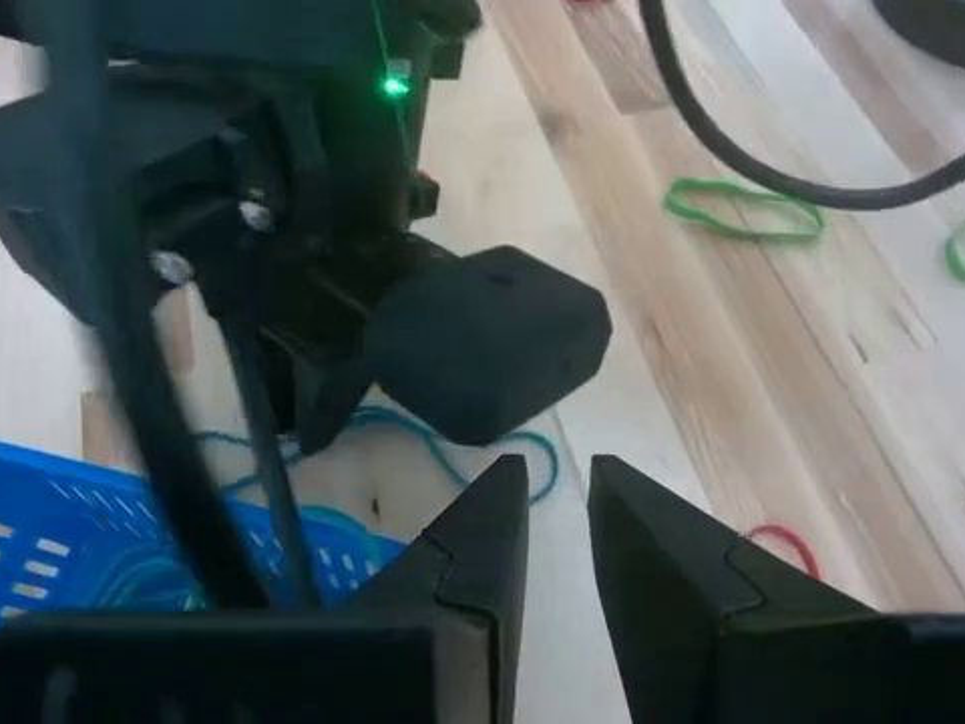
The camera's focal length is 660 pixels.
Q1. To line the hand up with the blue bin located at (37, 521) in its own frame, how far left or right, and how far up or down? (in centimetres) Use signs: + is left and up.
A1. 15.6, -6.1

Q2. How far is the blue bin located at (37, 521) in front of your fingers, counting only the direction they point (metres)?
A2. 0.077

